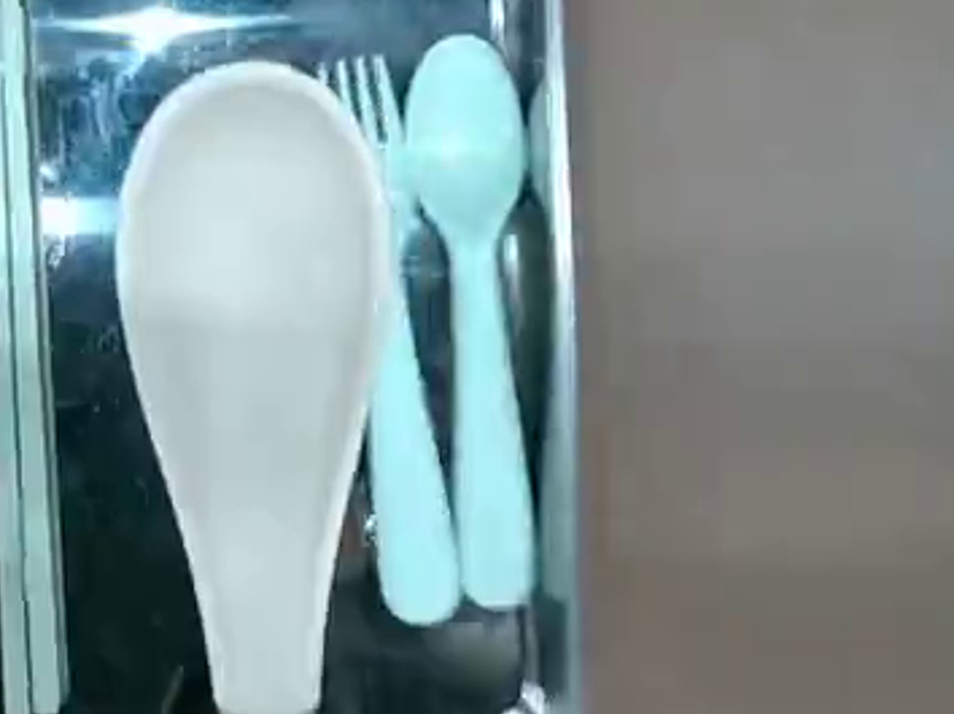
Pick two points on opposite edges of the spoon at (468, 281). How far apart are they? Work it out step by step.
True span ≈ 15.5 cm
Opposite edges: (463, 36), (475, 601)
Apparent span = √((475 − 463)² + (601 − 36)²) = 565 px
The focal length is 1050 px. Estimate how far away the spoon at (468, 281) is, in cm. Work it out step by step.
Depth = focal length × true span ÷ apparent span = 1050 × 15.5 ÷ 565 = 28.8 cm
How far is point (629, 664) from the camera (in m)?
0.298
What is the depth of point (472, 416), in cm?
28.7
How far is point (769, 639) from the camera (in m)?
0.296
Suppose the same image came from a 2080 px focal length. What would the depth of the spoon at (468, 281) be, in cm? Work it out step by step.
Depth = focal length × true span ÷ apparent span = 2080 × 15.5 ÷ 565 = 57.1 cm
